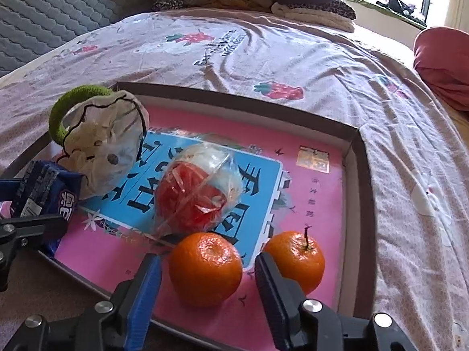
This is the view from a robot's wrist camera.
If you average the pixel positions of the blue snack packet near (50, 189) and the orange near (204, 265), is the result to the right or left of the blue snack packet near (50, 189)? -> Right
If the camera image were flipped horizontally, on which side of the blue snack packet near (50, 189) would the orange near (204, 265) appear, right or left? -> Left
